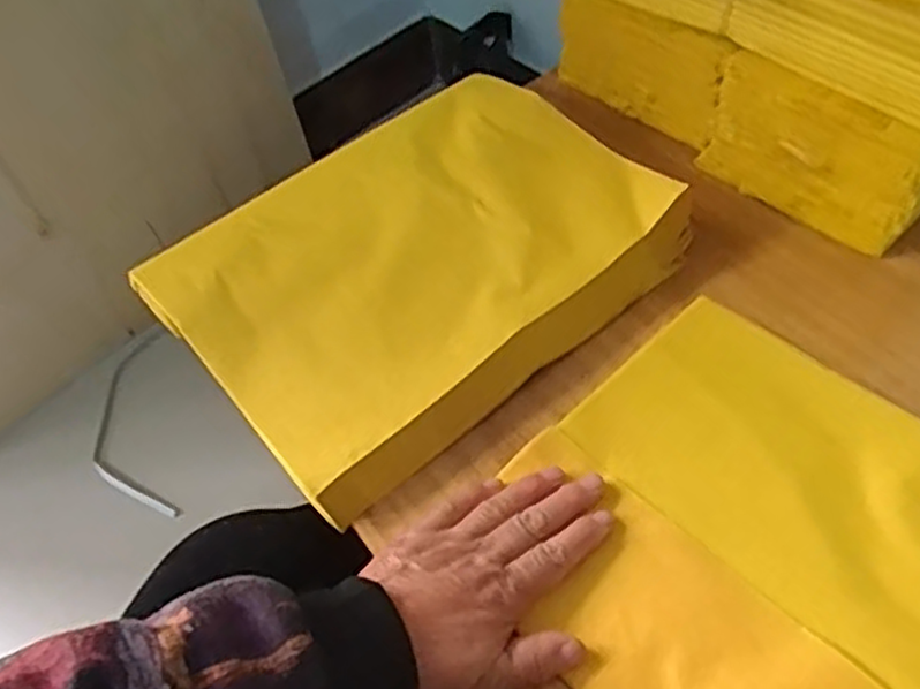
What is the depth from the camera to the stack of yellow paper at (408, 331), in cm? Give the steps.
Edges: (293, 484), (684, 182)
Actual size across the view ≈ 32.1 cm
Apparent size = √((684 - 293)² + (484 - 182)²) = 494 px
Focal length ≈ 840 px
Distance from the camera = focal length · actual size / apparent size = 840 · 32.1 / 494 = 54.6 cm
